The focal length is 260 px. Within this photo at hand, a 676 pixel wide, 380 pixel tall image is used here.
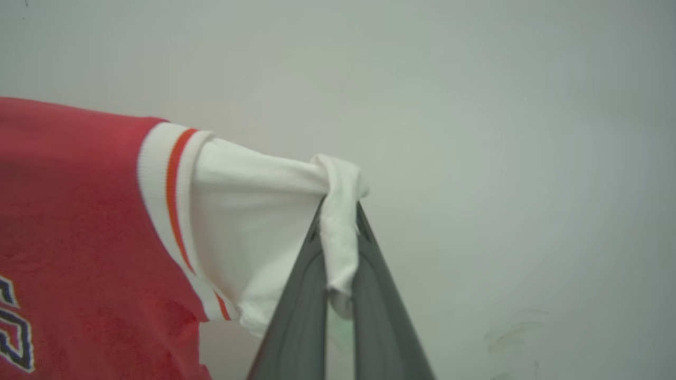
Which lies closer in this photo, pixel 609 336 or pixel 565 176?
pixel 565 176

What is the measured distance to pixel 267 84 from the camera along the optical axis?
0.907ft

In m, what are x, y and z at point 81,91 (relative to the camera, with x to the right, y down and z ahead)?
(-0.284, -0.107, 0.271)

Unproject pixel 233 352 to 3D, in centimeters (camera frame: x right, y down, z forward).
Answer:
(-15.6, 24.8, 37.9)

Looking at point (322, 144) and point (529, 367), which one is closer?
point (322, 144)

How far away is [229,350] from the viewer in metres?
0.38

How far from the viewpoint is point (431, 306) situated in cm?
37.1

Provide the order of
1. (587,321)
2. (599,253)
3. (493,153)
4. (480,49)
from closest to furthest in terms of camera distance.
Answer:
(480,49) → (493,153) → (599,253) → (587,321)

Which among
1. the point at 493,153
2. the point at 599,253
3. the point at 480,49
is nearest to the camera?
the point at 480,49

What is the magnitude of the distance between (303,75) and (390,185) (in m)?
0.16

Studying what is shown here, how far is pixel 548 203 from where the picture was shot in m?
0.33

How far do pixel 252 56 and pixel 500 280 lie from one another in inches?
17.05

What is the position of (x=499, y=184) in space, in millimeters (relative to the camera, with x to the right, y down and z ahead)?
(203, -3, 318)

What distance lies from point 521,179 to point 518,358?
319mm

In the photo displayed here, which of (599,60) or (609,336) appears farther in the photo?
(609,336)

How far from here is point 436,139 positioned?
0.30 m

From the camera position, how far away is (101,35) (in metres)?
0.26

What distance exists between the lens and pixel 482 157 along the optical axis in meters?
0.31

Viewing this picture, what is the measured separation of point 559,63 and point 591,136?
0.337 feet

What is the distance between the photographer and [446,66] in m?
0.28

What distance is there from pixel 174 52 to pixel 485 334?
1.848 ft

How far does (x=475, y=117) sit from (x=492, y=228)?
5.89 inches

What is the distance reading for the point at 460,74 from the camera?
27.9 centimetres
